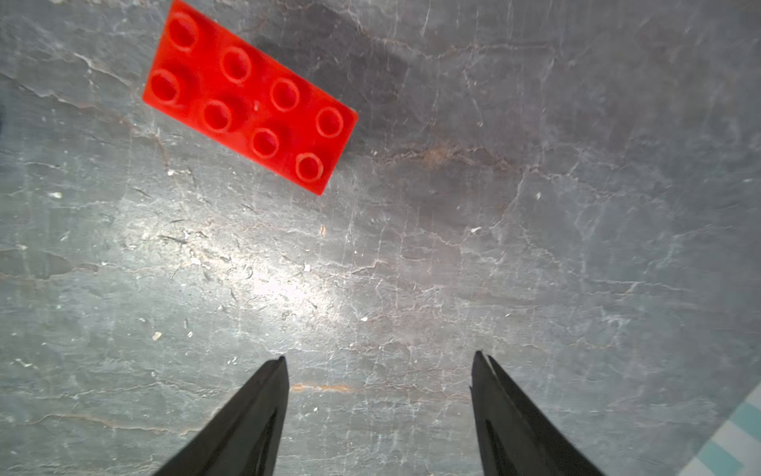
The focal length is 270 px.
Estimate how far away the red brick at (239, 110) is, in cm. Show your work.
Real size ≈ 3.2 cm
Opposite edges: (222, 144), (269, 56)
Apparent size = √((269 − 222)² + (144 − 56)²) = 100 px
Depth = focal length × real size / apparent size = 270 × 3.2 / 100 = 8.6 cm
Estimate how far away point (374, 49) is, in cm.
14.2
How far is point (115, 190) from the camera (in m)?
0.142
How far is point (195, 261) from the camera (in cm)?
15.8
